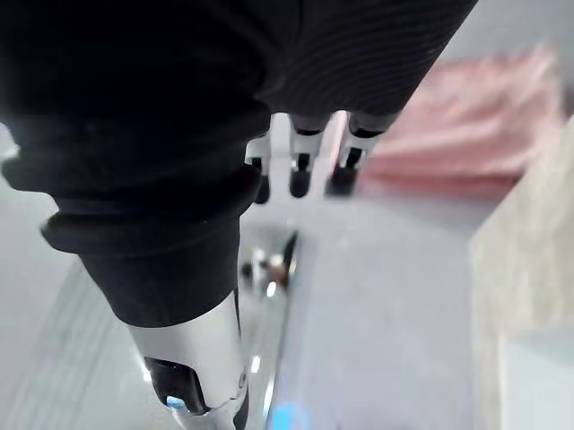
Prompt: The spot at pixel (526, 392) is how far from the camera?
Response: Roughly 30.5 centimetres

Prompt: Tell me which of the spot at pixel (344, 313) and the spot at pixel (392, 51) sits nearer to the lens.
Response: The spot at pixel (392, 51)

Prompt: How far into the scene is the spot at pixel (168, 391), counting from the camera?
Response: Roughly 8.1 centimetres

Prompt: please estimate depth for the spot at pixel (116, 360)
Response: Roughly 52.4 centimetres

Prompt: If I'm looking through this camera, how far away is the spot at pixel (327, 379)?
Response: Roughly 48.5 centimetres

